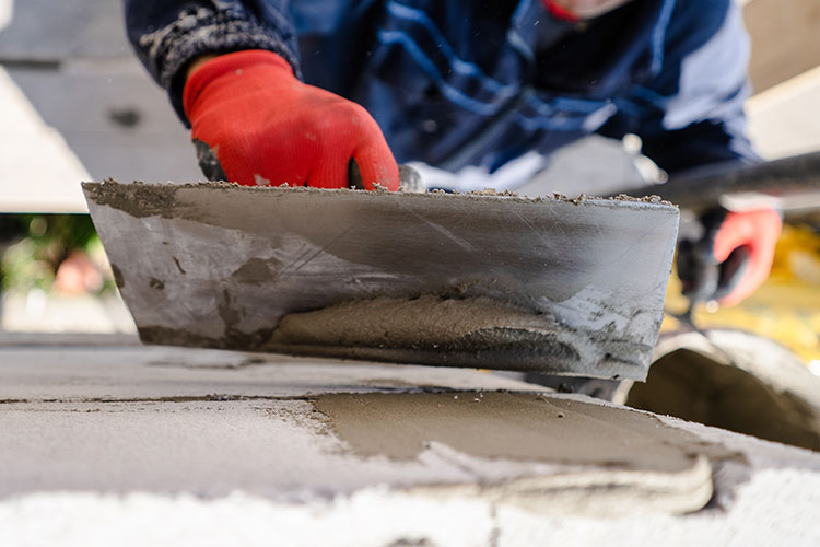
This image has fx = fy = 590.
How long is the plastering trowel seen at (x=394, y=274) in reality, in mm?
257 millimeters

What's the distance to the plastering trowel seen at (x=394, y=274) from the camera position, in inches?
10.9 inches

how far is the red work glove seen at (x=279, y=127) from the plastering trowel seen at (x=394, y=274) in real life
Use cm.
11.3 centimeters

